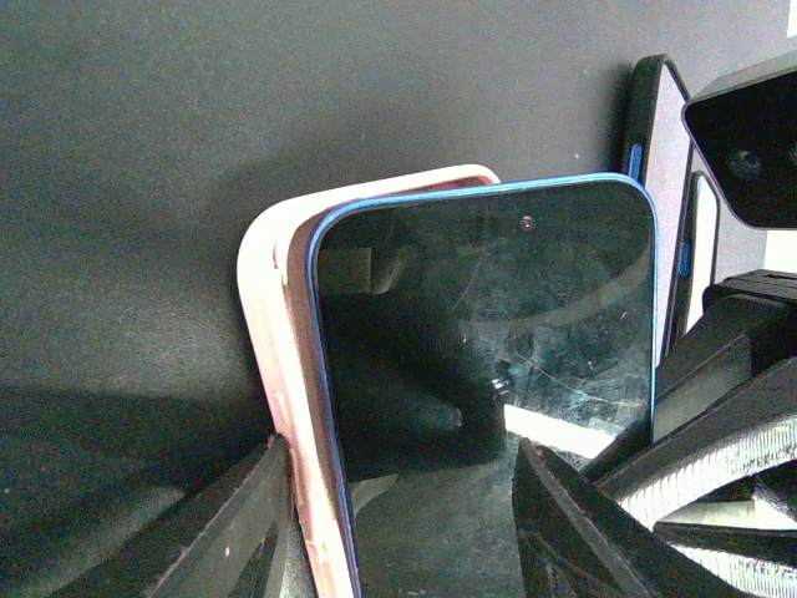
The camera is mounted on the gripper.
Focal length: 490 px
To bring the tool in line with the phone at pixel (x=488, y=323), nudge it right.
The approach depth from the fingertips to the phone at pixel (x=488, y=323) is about 10 millimetres.
